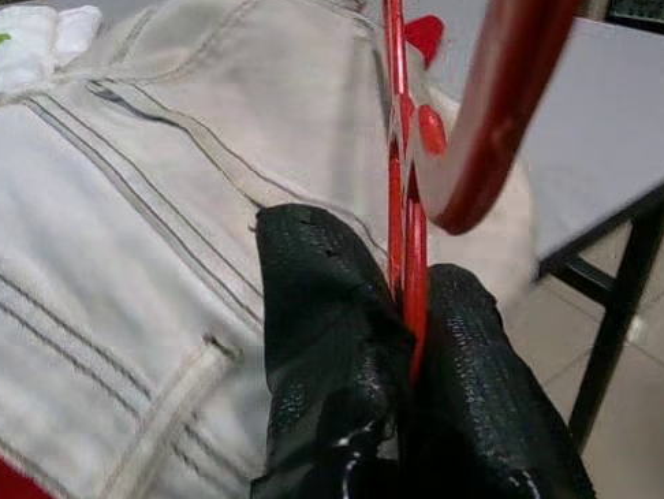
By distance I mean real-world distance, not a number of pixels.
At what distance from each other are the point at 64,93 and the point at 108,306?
113 mm

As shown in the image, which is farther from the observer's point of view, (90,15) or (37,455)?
(90,15)

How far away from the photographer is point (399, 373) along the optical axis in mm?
61

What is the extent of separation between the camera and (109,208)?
0.177 metres

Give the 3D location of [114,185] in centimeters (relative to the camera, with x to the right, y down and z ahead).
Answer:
(-7.1, -2.1, 18.3)

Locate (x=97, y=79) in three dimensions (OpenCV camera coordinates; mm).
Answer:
(-104, -75, 247)

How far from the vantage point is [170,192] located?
185mm

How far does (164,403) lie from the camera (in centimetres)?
14.6

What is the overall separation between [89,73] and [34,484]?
0.180 meters

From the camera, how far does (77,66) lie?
330 millimetres

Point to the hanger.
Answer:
(395,45)

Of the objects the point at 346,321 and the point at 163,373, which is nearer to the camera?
the point at 346,321

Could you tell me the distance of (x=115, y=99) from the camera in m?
0.234

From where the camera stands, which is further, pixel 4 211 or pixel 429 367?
pixel 4 211

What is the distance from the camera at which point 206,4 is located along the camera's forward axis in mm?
293

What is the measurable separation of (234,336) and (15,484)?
0.226 ft

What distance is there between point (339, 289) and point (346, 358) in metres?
0.011

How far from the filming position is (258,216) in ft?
0.291
